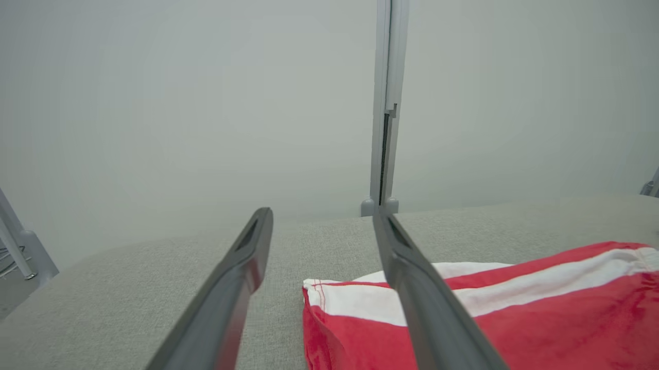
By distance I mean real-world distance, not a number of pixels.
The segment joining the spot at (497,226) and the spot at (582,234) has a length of 12 cm.
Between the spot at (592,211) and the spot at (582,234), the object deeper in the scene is the spot at (592,211).
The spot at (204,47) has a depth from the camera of 55 cm.
